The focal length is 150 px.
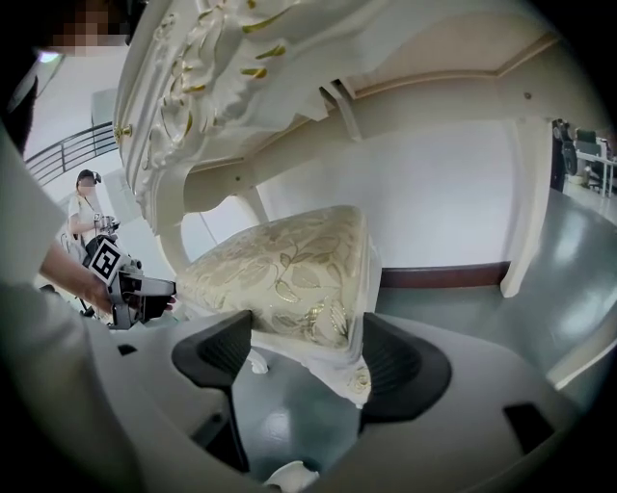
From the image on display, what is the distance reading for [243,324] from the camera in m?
0.076

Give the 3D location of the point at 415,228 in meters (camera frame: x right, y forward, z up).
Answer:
(0.342, 0.394, 0.051)

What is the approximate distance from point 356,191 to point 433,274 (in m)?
0.415

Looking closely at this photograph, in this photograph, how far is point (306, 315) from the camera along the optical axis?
8.0 centimetres

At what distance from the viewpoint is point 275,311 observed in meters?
0.086

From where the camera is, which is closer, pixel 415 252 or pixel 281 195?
pixel 415 252

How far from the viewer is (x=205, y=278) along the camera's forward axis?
118 mm

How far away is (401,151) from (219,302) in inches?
19.08

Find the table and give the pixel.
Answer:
(386, 77)

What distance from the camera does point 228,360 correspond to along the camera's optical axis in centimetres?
5.8

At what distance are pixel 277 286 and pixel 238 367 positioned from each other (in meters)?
0.055

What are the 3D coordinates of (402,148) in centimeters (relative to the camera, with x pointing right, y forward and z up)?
(25.3, 30.4, 25.6)

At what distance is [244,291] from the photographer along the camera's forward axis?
0.322 ft

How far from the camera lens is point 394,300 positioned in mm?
495

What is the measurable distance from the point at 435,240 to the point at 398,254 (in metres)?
0.133

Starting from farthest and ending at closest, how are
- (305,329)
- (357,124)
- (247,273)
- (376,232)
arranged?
1. (376,232)
2. (357,124)
3. (247,273)
4. (305,329)

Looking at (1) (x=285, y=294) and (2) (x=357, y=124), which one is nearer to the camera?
(1) (x=285, y=294)

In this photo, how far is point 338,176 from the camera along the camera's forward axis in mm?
427
